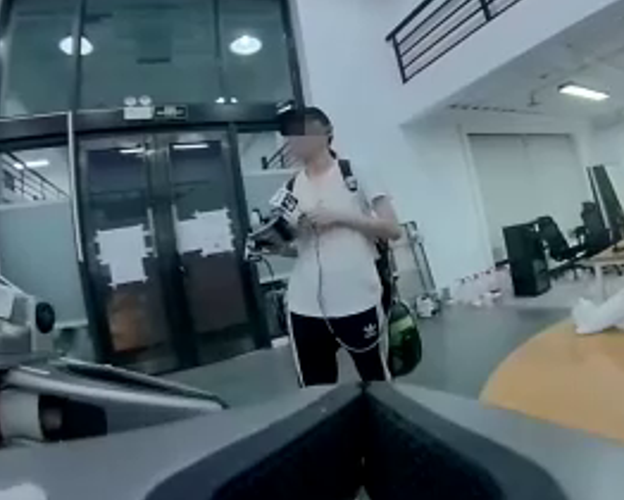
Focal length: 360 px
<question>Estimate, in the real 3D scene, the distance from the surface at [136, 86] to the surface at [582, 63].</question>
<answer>approx. 452 cm</answer>
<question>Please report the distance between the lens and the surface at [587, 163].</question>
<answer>approx. 486 cm</answer>
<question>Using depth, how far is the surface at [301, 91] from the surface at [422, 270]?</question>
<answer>approx. 246 cm</answer>
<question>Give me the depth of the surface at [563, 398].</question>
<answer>approx. 41 cm</answer>
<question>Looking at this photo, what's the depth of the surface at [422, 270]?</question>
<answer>approx. 402 cm</answer>
